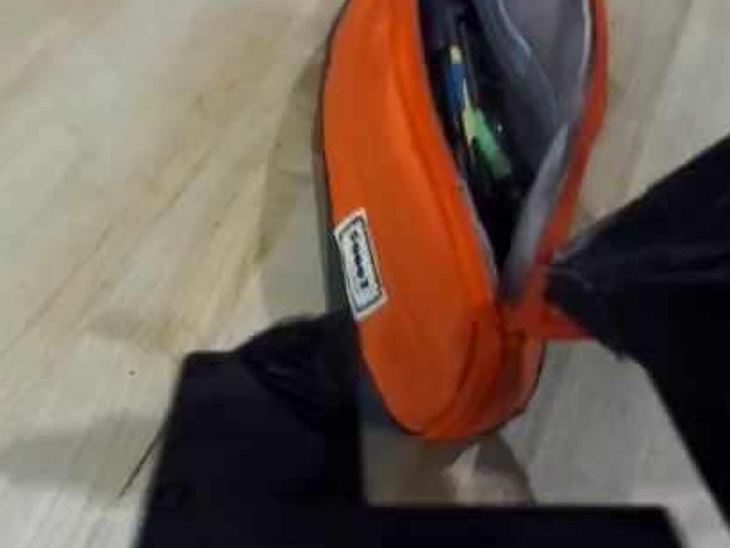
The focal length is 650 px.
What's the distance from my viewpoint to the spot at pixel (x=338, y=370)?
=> 13.0 cm.
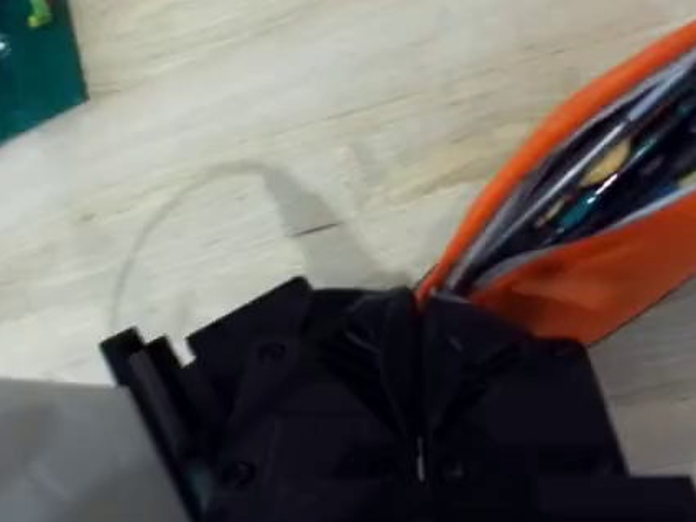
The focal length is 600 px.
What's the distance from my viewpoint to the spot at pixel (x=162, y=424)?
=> 20.7 cm.
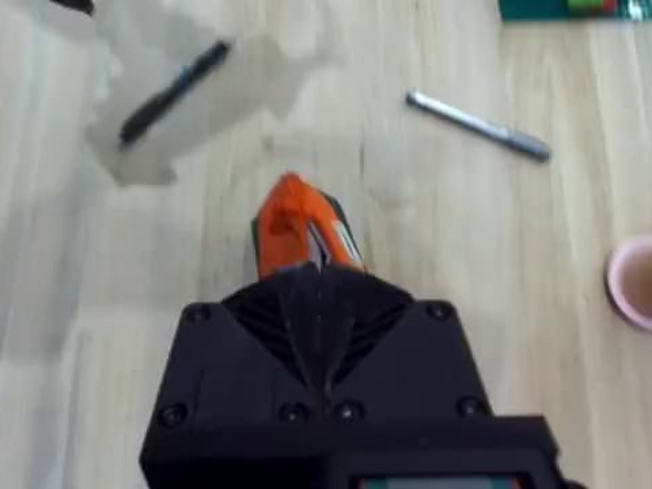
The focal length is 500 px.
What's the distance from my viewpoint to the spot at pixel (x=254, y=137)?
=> 43.9 cm.
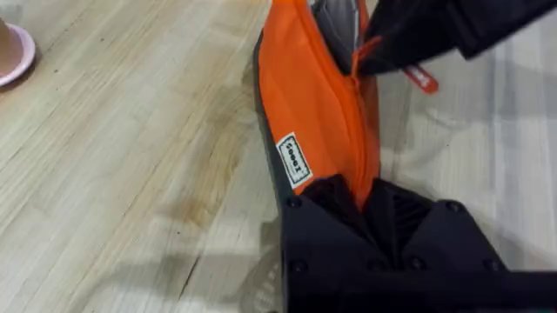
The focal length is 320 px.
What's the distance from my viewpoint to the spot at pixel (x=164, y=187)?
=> 25.7 cm.
